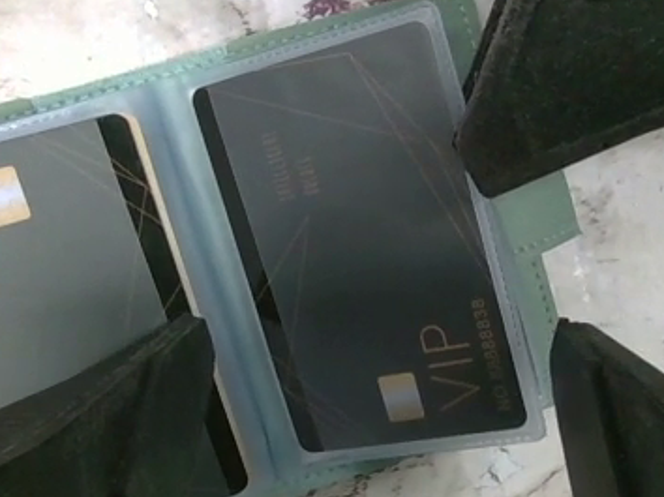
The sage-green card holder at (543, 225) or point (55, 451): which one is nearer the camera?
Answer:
point (55, 451)
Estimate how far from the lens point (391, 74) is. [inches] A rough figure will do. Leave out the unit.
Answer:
6
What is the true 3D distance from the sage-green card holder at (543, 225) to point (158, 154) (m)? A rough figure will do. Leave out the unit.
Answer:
0.09
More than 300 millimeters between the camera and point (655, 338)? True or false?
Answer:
false
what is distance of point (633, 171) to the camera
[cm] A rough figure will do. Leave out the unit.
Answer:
18
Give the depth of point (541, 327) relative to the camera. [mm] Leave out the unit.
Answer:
181
